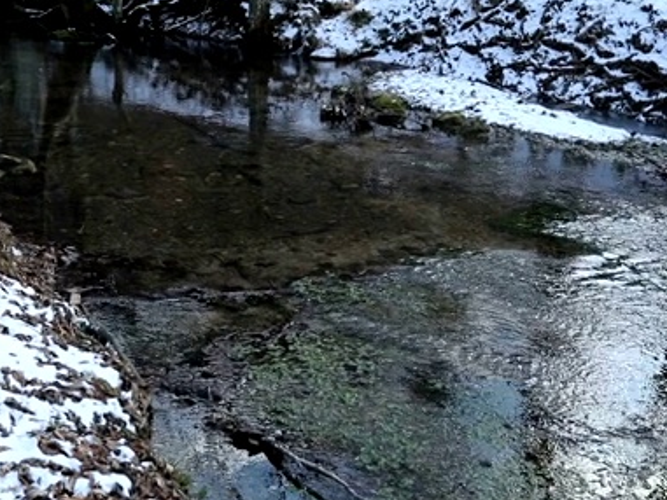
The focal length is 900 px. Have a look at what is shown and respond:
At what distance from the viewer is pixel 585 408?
7.56 m

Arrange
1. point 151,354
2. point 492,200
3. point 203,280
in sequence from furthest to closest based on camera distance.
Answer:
point 492,200, point 203,280, point 151,354

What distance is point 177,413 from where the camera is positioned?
6.92 metres

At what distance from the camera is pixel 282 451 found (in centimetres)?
655

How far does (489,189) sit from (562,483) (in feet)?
25.2

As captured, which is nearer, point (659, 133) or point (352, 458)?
point (352, 458)

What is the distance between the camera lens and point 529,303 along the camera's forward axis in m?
9.59

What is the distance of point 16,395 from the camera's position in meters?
5.39

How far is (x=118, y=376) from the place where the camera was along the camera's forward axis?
21.2 ft

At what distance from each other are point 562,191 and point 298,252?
5132 mm

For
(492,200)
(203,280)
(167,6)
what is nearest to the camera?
(203,280)

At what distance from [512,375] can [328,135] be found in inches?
350

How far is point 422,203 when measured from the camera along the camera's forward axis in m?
12.8

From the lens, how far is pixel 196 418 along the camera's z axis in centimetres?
688

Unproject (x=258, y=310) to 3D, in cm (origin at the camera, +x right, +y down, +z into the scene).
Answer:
(-74, 60, 889)

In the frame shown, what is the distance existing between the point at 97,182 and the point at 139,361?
18.0 feet

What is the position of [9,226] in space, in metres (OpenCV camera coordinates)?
(-3.75, -0.27, 10.25)

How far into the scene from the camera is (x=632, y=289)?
1011 centimetres

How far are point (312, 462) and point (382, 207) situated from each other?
6504mm

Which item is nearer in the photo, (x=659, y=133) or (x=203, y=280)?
(x=203, y=280)

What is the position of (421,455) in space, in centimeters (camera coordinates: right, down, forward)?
(64, 151, 671)

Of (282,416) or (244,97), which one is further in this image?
(244,97)

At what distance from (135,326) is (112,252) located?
6.48 feet
